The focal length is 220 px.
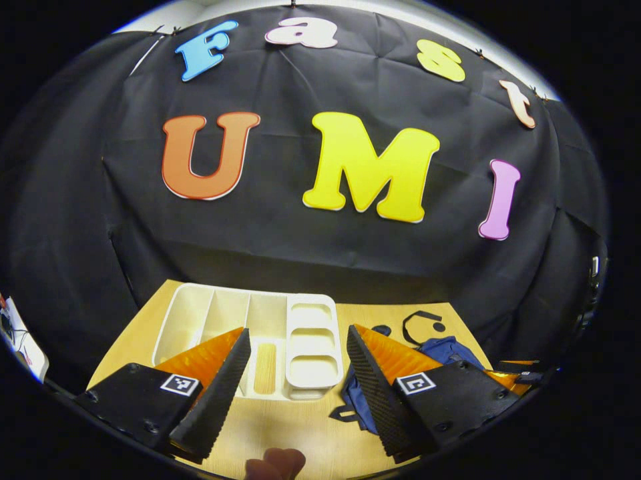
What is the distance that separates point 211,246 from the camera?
590mm

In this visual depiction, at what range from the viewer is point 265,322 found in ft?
1.45

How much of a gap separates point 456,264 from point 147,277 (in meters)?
1.16

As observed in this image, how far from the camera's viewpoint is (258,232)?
0.57 m

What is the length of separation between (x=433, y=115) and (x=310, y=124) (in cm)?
34.9

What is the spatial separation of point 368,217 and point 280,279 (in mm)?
335

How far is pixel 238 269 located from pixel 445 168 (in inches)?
27.60

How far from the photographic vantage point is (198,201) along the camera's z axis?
0.54 m

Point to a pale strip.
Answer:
[190,7]

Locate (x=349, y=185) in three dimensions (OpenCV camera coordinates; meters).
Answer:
(0.075, -0.156, 0.515)

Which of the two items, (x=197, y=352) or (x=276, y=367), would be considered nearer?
(x=197, y=352)

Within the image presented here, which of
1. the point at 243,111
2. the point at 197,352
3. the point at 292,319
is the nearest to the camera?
the point at 197,352

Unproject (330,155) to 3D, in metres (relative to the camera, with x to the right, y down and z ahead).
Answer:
(0.029, -0.240, 0.488)

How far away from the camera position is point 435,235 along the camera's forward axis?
0.56 metres

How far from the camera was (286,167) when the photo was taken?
50.8 centimetres

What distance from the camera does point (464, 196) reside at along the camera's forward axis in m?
0.51

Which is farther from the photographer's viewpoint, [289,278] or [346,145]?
[289,278]

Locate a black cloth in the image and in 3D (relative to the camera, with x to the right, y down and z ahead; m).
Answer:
[277,253], at (-0.124, 0.045, 0.598)

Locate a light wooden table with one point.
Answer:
(291,427)

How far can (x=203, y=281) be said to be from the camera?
25.07 inches
